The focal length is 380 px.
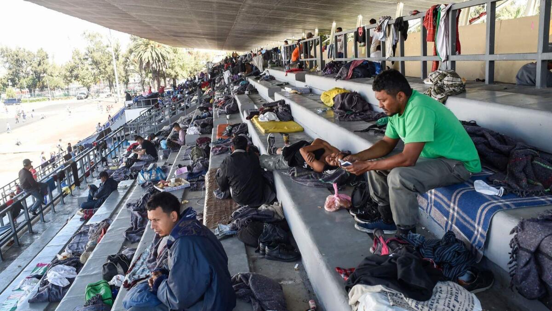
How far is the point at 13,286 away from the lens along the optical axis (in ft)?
24.0

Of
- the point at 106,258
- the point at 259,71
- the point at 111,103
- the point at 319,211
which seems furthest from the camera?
the point at 111,103

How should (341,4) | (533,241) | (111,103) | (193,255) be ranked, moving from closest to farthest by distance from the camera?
(533,241) < (193,255) < (341,4) < (111,103)

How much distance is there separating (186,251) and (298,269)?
1.39 m

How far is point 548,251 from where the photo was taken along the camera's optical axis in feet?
6.38

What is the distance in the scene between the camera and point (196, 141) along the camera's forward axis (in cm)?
1202

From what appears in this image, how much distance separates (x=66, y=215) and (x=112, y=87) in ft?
212

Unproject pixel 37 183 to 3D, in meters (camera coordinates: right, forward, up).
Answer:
(-7.07, 11.36, -0.83)

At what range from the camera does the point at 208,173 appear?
23.0 feet

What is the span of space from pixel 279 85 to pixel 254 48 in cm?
3134

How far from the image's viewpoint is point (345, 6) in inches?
508

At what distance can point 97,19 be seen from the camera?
2019cm

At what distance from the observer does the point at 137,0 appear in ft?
47.2

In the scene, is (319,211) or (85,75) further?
(85,75)

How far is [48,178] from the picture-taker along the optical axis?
12.3 metres

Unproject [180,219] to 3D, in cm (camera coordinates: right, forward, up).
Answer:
(-72, 289, -48)

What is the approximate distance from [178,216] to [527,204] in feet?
7.99

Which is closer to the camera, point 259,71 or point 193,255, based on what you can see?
point 193,255

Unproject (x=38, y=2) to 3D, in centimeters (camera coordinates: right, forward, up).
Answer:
(-912, 1474, 588)

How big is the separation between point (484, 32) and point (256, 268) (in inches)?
265

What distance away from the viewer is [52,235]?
383 inches

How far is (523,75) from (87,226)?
9090mm

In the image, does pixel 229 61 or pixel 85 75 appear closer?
pixel 229 61
